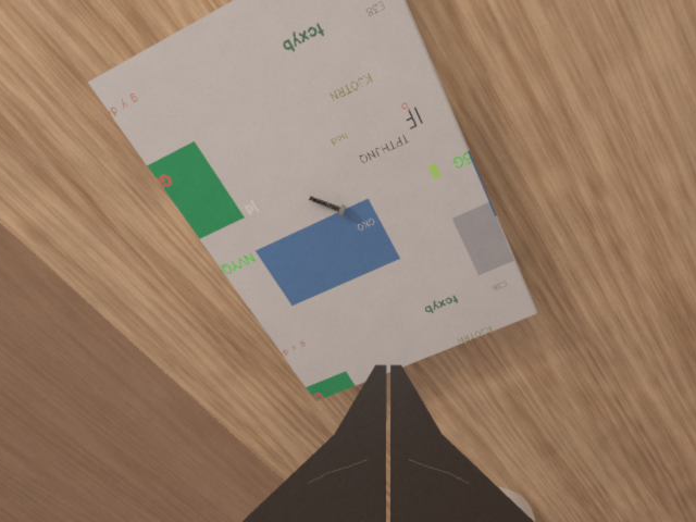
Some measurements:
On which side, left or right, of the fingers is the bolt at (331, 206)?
Left, I think.

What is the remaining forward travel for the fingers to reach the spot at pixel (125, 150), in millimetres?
The spot at pixel (125, 150) is 182 millimetres ahead.

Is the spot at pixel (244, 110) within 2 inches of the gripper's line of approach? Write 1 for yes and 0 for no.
0

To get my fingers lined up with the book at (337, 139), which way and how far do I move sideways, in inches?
Approximately 1.0 inches left.

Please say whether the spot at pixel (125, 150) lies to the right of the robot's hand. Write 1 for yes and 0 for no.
0

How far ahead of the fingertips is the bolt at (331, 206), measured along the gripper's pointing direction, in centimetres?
The bolt at (331, 206) is 16.0 centimetres ahead.

